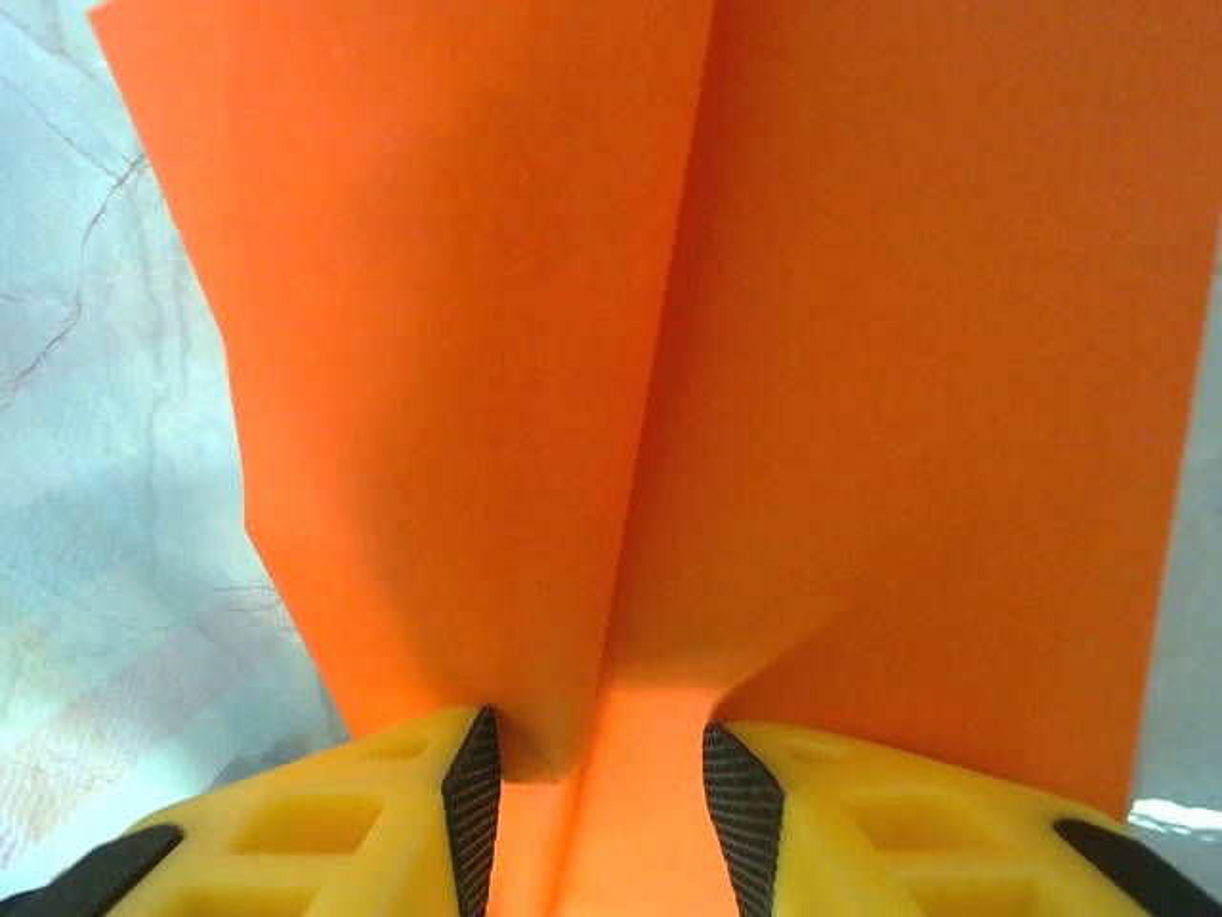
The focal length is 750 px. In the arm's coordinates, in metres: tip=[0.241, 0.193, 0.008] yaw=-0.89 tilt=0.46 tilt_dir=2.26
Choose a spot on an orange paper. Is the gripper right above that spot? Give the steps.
Orange paper: pixel (707, 358)
Where the gripper would land: (613, 744)
Offset right in the picture ~ 0.010 m
Offset up in the picture ~ 0.050 m
Picture right, in the arm's axes = (cos(yaw), sin(yaw)) = (cos(-0.89), sin(-0.89)) = (0.629, -0.777)
Picture up, in the arm's axes = (-sin(yaw), cos(yaw)) = (0.777, 0.629)
Move = offset right * picture right + offset up * picture up = 0.010 * (0.629, -0.777) + 0.050 * (0.777, 0.629) = (0.045, 0.024) m
Target = tip + move = (0.241, 0.193) + (0.045, 0.024) = (0.286, 0.217) m
Length of the move = sqrt(0.045**2 + 0.024**2) = 0.051 m
Lined up (within 0.02 m)? 0.051 >= 0.02, so no
